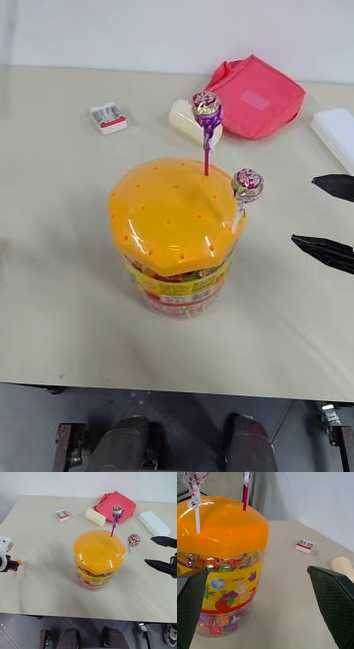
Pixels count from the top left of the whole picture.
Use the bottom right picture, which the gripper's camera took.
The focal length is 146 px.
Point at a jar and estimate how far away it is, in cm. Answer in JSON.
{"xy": [218, 583], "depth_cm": 17.2}
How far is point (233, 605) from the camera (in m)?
0.205
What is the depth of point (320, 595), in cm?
8.8
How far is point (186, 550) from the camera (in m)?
0.152
